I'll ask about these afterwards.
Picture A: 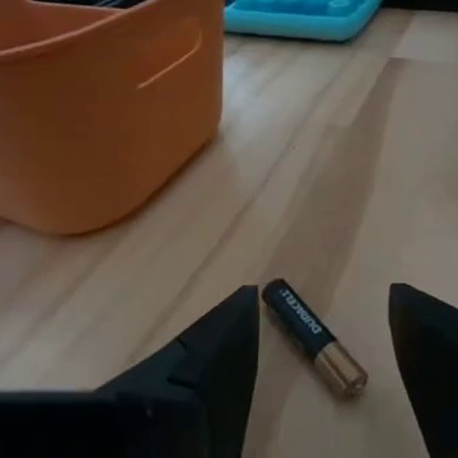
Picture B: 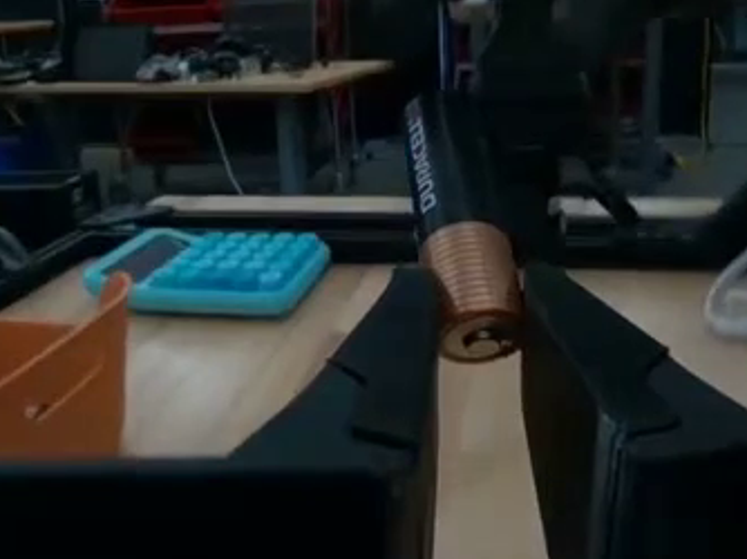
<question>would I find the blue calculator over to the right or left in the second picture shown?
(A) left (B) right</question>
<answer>(A)</answer>
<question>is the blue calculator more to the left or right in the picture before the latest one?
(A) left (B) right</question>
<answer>(B)</answer>
